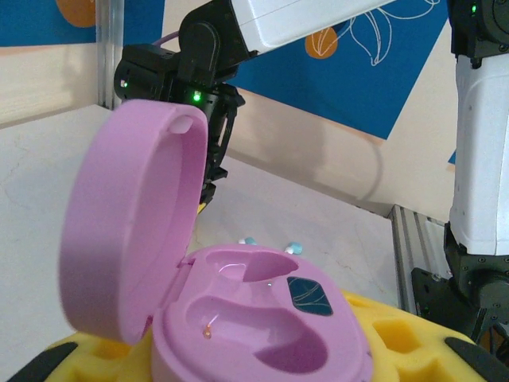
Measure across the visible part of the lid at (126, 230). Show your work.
Real size: about 4.7 cm
Opposite edges: (100, 336), (159, 102)
Apparent size = sqrt((159 - 100)^2 + (336 - 102)^2) = 241 px
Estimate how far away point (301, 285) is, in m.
0.074
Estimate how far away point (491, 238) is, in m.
0.312
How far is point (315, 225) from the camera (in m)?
0.537
